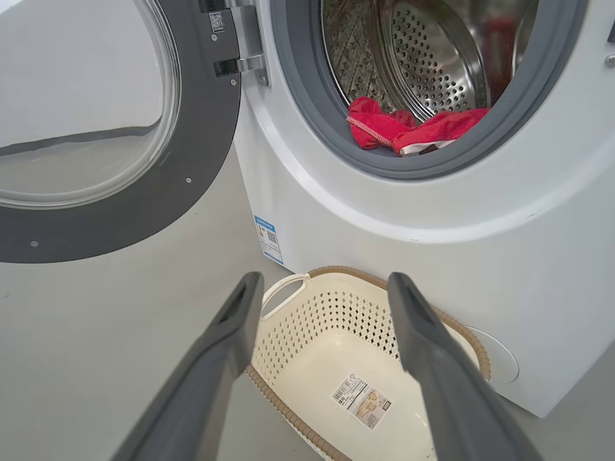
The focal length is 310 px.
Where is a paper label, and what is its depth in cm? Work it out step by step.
Location: (359, 399)
Edges: (341, 382), (382, 417)
Size in the image = √((382 - 341)² + (417 - 382)²) = 54 px
Actual size ≈ 8.0 cm
Depth = focal length · actual size / size in the image = 310 · 8.0 / 54 = 45.9 cm
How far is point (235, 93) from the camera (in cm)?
44.5
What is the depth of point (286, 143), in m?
0.505
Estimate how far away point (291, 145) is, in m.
0.502
